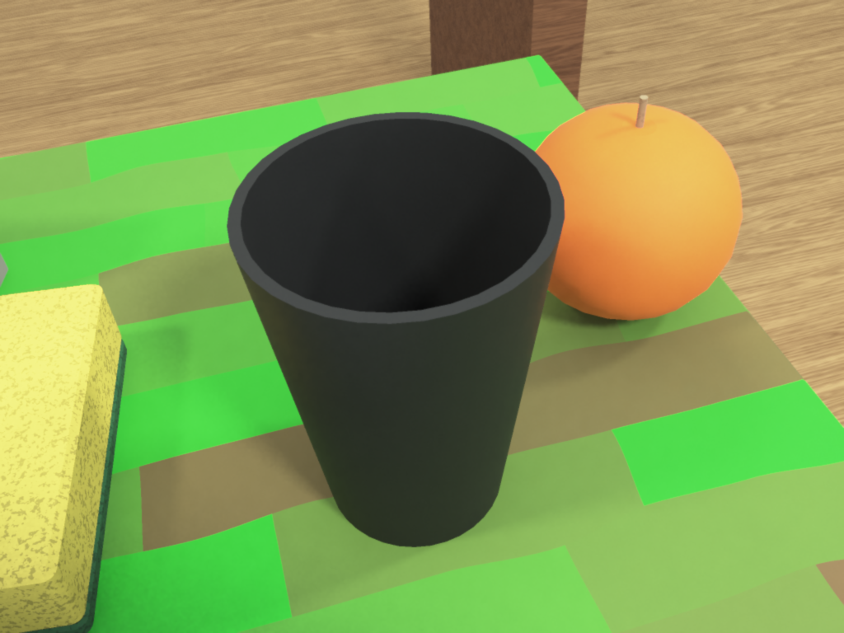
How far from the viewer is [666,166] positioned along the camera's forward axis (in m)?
0.262

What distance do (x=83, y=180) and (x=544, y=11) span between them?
927mm

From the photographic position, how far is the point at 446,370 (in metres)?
0.183

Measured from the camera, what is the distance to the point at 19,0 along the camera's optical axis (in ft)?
7.029

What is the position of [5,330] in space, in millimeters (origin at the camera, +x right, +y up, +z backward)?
(-129, -4, -270)

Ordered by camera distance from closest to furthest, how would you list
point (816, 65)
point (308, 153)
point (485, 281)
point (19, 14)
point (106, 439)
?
point (308, 153)
point (485, 281)
point (106, 439)
point (816, 65)
point (19, 14)

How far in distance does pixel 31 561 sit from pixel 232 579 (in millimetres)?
54

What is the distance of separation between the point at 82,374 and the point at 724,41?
1874 mm

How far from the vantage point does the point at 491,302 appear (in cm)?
17.2

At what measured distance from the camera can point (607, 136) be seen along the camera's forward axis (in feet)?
0.888

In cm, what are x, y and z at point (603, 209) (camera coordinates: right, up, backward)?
(5.4, 3.2, -26.2)

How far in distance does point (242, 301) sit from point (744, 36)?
1.831 meters

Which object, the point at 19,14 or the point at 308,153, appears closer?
the point at 308,153

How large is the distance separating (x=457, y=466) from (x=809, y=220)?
139.2 centimetres

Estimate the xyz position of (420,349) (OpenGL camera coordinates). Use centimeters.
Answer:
(0.0, -0.7, -17.5)

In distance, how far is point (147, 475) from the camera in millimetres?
269

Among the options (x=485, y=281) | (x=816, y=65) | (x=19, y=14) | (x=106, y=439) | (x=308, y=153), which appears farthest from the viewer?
(x=19, y=14)

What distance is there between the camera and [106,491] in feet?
0.857

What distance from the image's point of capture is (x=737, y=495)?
25.6cm

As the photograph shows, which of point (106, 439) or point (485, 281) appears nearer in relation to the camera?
point (485, 281)

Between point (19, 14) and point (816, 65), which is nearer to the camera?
point (816, 65)

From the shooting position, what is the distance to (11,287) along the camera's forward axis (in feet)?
1.091

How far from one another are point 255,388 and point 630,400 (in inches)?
4.84
